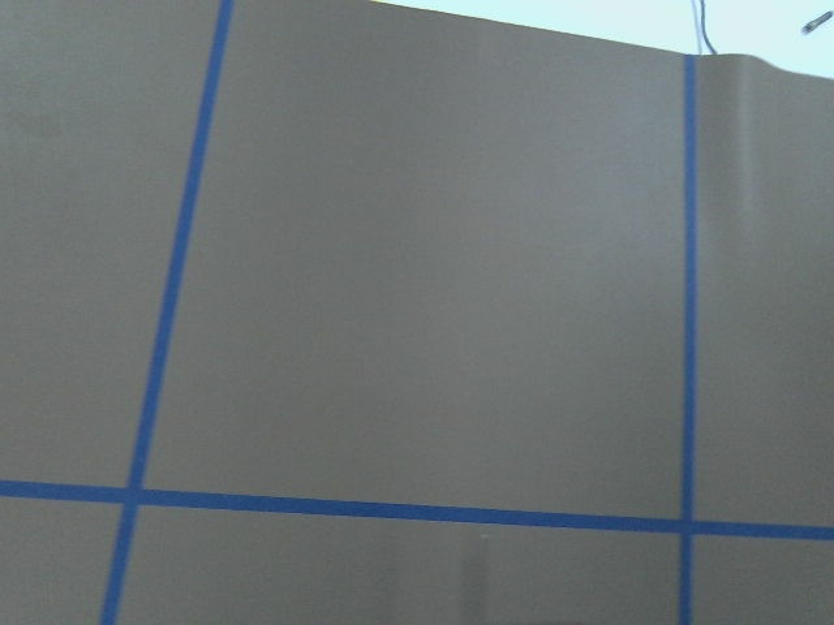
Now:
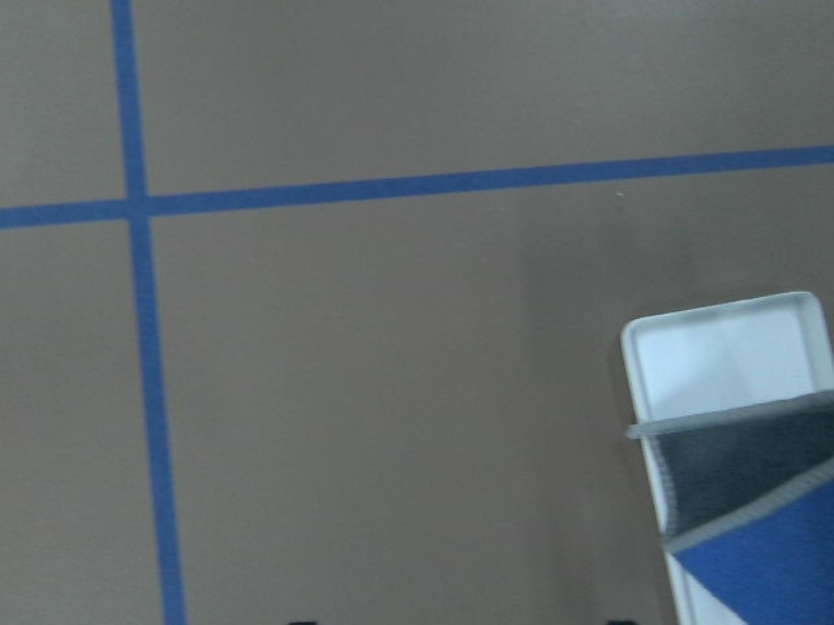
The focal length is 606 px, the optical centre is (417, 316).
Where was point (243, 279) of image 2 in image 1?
[197, 562]
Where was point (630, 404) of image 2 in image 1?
out of view
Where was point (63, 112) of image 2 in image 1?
[94, 415]
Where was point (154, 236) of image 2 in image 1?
[139, 519]
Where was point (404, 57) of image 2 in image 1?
[350, 410]
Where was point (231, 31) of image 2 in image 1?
[230, 372]
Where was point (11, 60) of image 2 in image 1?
[65, 370]
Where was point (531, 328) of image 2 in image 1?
out of view
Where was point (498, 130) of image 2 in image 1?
[407, 474]
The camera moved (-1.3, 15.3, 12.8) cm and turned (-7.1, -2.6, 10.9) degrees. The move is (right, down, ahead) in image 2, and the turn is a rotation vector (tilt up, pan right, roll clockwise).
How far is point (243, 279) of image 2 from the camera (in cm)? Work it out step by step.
Match in image 1: (197, 562)
Lens distortion: small
Corrected for the turn = (197, 562) rotated by (7.1, 2.6, -10.9) degrees = (277, 508)
Parallax in y = 508 - 279 = 229 px
Pixels from centre = 508 - 316 = 192 px
Depth = (focal length * move down - pixels from centre * move ahead) / parallax = (606 * 15.3 - 192 * 12.8) / 229 = (9271.8 - 2457.6) / 229 = 6814.2 / 229 = 29.8 cm
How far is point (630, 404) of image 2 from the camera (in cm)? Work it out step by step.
Match in image 1: out of view, so can't triangulate
Depth by eye ≈ 31.0 cm
